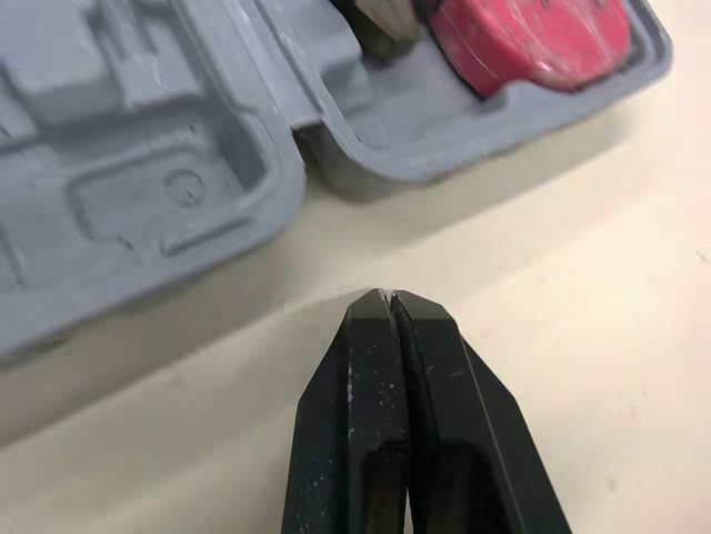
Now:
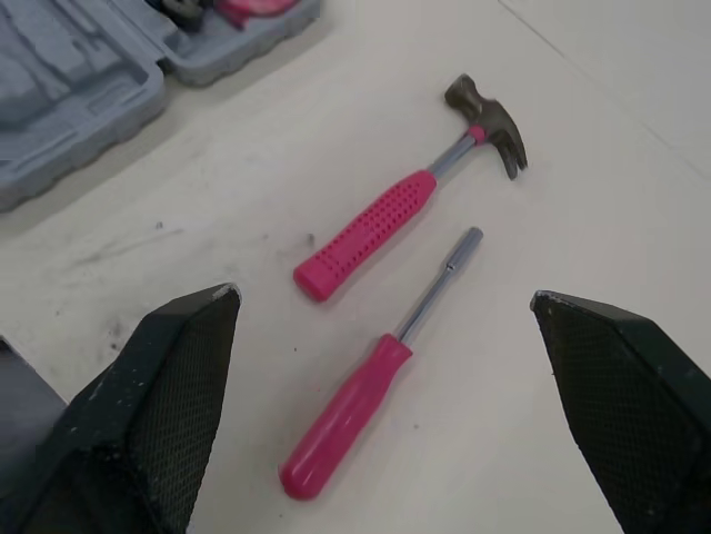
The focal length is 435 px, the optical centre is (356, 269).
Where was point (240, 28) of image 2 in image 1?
[485, 95]
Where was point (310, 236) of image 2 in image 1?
out of view
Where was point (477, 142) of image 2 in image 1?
out of view
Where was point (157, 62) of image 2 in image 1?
[294, 132]
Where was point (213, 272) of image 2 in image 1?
out of view
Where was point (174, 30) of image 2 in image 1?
[352, 58]
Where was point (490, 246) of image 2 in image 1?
out of view
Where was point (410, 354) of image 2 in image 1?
out of view
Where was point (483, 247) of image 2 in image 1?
out of view
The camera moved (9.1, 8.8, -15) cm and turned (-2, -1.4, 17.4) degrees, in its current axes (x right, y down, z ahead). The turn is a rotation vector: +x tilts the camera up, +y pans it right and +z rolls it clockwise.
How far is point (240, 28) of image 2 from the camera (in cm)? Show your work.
In image 1: (485, 95)
Lens distortion: small
Without the rotation = (485, 95) rotated by (2, 1.4, -17.4) degrees = (437, 43)
Shift in x = 437 - 240 = 197 px
Pixels from centre = 437 - 356 = 81 px
Depth = (focal length · move right - pixels from centre · move ahead) / shift = (435 · 9.1 - 81 · (-15)) / 197 = (3958.5 - (-1215)) / 197 = 5173.5 / 197 = 26.3 cm
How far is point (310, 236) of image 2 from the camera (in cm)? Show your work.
In image 1: out of view, so can't triangulate
Depth ≈ 24.2 cm
